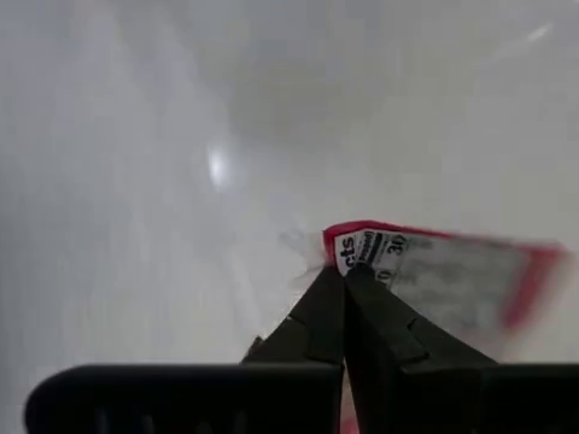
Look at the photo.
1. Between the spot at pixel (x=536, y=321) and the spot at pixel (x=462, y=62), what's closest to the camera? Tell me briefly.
The spot at pixel (x=536, y=321).
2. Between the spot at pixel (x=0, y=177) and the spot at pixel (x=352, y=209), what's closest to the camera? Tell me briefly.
The spot at pixel (x=352, y=209).
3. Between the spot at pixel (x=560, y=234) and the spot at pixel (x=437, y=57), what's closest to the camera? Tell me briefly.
The spot at pixel (x=560, y=234).
